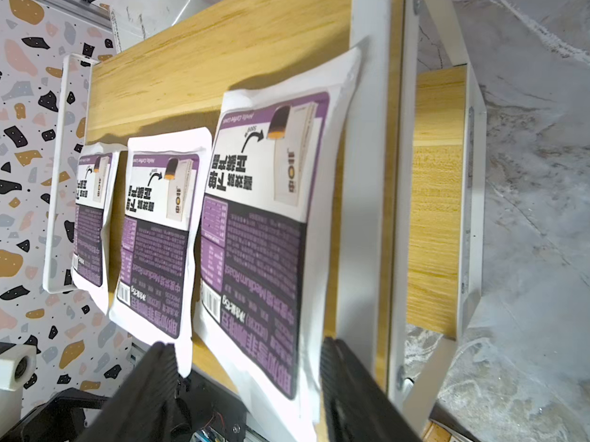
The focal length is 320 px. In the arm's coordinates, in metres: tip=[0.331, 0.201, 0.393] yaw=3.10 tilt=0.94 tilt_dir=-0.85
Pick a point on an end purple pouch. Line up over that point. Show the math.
End purple pouch: at (259, 238)
Spot straight below the gripper: (281, 344)
Error right in the image ≈ -0.012 m
Error up in the image ≈ 0.033 m
Image right, in the arm's axes = (cos(yaw), sin(yaw)) = (cos(3.10), sin(3.10)) = (-0.999, 0.042)
Image up, in the arm's axes = (-sin(yaw), cos(yaw)) = (-0.042, -0.999)
Move = error right · image right + error up · image up = -0.012 · (-0.999, 0.042) + 0.033 · (-0.042, -0.999) = (0.011, -0.033) m
Goal = tip + move = (0.331, 0.201) + (0.011, -0.033) = (0.342, 0.168) m
Distance to move = √(0.011² + (-0.033)²) = 0.035 m
Lined up already (within 0.02 m)? 0.035 ≥ 0.02, so no
